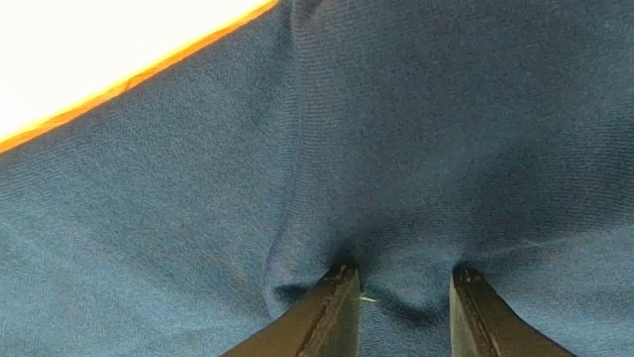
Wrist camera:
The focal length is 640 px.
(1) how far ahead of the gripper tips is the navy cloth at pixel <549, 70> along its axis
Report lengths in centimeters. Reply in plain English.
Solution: Measured along the approach axis, the fingertips are short of the navy cloth at pixel <549, 70> by 0.6 cm.
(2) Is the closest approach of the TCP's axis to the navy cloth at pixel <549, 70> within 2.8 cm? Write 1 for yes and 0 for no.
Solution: 0
